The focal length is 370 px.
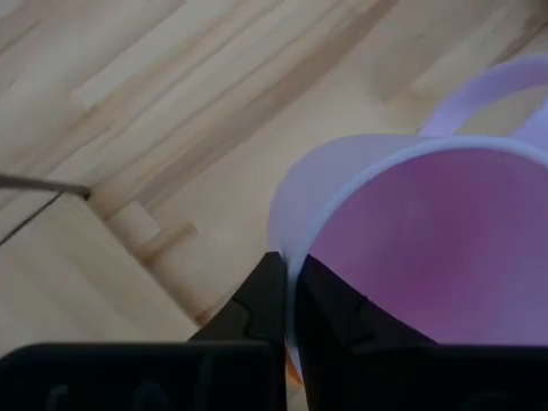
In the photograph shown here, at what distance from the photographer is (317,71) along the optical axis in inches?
15.92

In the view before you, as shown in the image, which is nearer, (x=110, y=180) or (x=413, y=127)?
(x=110, y=180)

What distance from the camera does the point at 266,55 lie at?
39.1 cm

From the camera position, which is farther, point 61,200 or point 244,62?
point 244,62

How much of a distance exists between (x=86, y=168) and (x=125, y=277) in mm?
119

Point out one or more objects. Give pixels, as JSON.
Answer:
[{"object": "handle", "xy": [525, 85]}]

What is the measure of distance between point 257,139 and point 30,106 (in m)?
0.225

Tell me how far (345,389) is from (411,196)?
0.110m

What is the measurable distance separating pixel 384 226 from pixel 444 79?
0.351m

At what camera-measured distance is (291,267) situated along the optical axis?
92 millimetres

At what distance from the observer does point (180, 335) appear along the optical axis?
1.111 ft

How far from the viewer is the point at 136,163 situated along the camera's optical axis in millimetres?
367

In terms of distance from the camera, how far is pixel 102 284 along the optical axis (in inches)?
12.67

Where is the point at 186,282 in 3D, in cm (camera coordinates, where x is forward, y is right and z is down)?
(38.2, -9.2, 8.1)

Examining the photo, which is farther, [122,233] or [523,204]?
[122,233]

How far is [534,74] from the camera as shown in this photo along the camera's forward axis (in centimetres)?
12.6

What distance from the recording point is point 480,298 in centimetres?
13.3

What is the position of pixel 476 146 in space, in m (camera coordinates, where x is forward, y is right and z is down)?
(0.091, 0.049, -0.014)
